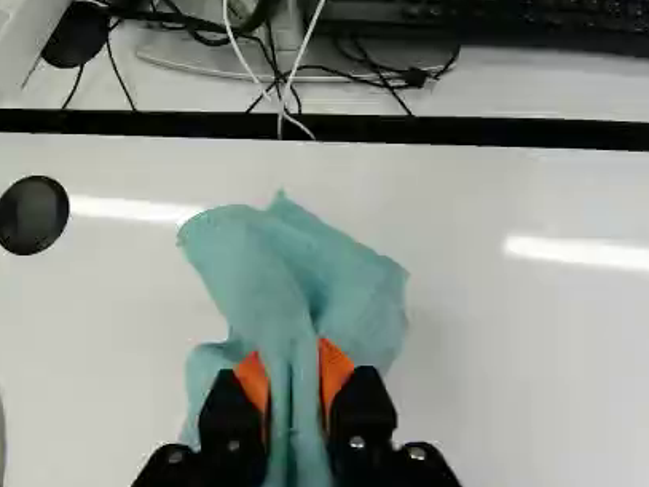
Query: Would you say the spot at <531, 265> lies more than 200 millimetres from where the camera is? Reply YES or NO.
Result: YES
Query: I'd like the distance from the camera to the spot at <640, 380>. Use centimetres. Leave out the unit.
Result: 31.7
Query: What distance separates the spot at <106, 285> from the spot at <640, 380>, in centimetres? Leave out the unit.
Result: 48.4
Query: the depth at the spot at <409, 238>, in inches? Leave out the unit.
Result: 14.3
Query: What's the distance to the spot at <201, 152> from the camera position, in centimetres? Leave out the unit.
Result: 40.0
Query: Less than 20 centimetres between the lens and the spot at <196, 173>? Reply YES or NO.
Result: NO
